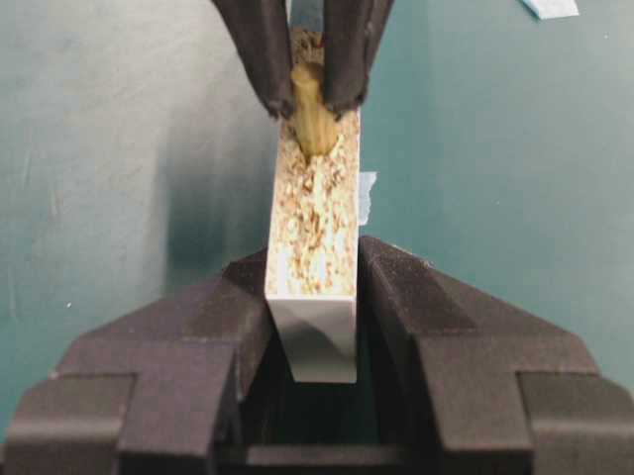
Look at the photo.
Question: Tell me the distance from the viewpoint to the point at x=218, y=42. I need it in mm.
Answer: about 199 millimetres

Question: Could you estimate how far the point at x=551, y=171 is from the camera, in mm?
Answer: about 168 millimetres

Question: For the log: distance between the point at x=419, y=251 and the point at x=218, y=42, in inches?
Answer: about 3.7 inches

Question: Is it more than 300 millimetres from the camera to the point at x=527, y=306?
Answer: no

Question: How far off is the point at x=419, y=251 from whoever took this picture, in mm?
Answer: about 159 millimetres

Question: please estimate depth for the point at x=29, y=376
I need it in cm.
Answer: about 15.1 centimetres

